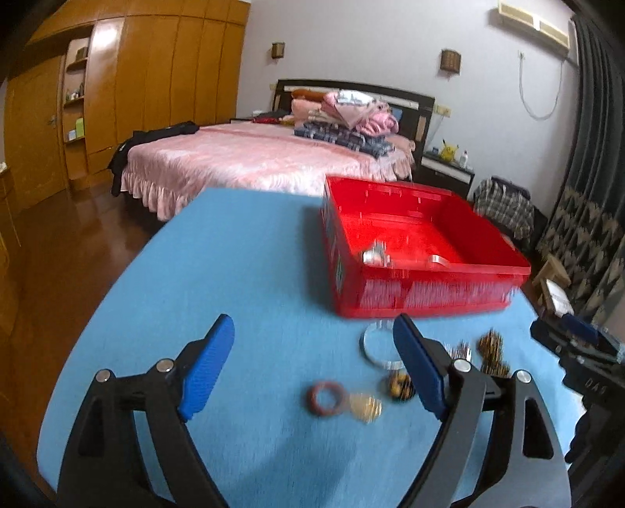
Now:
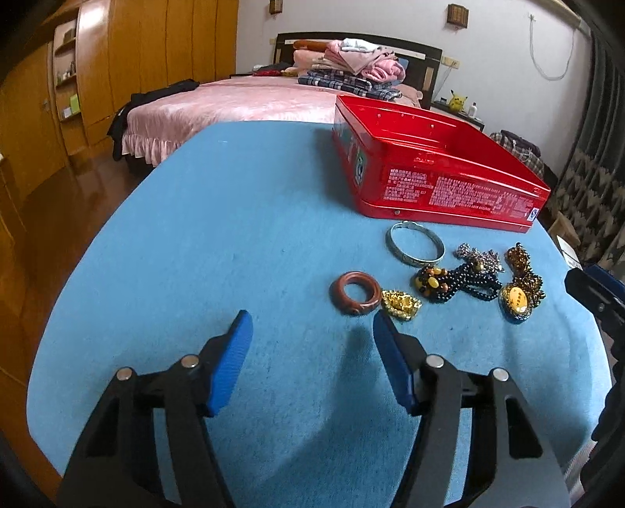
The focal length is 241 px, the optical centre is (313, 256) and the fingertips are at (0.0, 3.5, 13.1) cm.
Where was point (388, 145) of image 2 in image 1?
[361, 266]
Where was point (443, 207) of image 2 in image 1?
[417, 306]
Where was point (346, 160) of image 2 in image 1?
[329, 255]
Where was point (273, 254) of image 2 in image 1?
[256, 359]
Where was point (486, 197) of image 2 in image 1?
[461, 290]
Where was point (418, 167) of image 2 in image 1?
[393, 277]
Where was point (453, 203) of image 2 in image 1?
[427, 301]
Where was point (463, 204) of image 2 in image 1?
[438, 300]
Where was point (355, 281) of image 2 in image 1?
[326, 389]
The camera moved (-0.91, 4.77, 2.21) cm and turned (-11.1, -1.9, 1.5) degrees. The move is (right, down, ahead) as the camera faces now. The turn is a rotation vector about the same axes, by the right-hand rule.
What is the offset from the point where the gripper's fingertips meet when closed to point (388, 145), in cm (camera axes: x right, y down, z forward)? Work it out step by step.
Match in image 1: (361, 266)
Lens distortion: too large to triangulate
Depth by eye ≈ 15.2 cm
Right of the camera ≈ 5.3 cm
Down from the camera ≈ -7.8 cm
Offset = (right, down, depth) − fingertips = (5.3, -7.8, 15.2) − (0.0, 3.5, 13.1) = (5.3, -11.3, 2.1) cm
Is that point where the fingertips would close? no
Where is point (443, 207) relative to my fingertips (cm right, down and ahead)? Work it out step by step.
Match in image 1: (417, 306)
Lens distortion: too large to triangulate
Depth by eye ≈ 19.0 cm
Right of the camera ≈ 11.5 cm
Down from the camera ≈ -4.4 cm
Offset = (right, down, depth) − fingertips = (11.5, -4.4, 19.0) − (0.0, 3.5, 13.1) = (11.5, -7.9, 5.9) cm
Is that point where the fingertips would close? no
